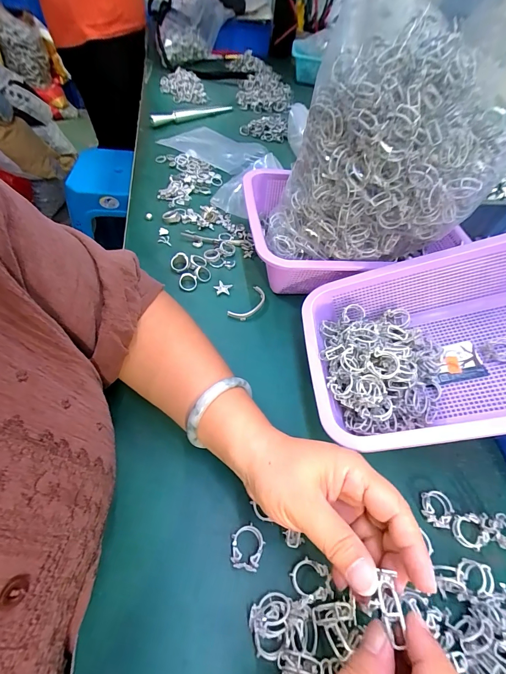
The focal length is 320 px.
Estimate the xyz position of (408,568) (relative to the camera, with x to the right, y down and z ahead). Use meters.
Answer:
(0.086, 0.128, 0.175)

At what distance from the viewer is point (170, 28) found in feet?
2.940

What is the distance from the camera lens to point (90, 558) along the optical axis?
0.206 meters

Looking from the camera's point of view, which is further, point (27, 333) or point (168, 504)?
point (168, 504)

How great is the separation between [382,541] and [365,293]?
0.816 feet

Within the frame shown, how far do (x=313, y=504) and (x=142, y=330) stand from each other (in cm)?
19.1

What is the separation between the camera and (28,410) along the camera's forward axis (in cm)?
17.6

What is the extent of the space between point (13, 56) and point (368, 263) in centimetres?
249.3

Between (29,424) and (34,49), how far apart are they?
260.4 cm

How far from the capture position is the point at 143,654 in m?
0.217

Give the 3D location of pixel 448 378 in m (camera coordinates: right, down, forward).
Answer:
(0.205, 0.043, 0.333)

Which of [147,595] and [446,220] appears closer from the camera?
[147,595]

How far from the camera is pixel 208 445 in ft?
0.847

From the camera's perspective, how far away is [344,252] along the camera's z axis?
1.217 feet

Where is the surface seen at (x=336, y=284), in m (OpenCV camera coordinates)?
(0.095, -0.060, 0.364)

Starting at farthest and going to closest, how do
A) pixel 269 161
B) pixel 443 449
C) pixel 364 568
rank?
pixel 269 161, pixel 443 449, pixel 364 568

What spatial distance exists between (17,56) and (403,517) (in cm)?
269.0

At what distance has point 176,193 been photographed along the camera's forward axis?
1.742 ft

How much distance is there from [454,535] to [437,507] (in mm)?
24

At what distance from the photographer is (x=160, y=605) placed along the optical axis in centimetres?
23.3

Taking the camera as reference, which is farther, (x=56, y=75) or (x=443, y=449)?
(x=56, y=75)

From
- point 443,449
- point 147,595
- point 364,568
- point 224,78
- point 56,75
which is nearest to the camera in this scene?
point 364,568

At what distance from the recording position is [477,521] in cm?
28.4
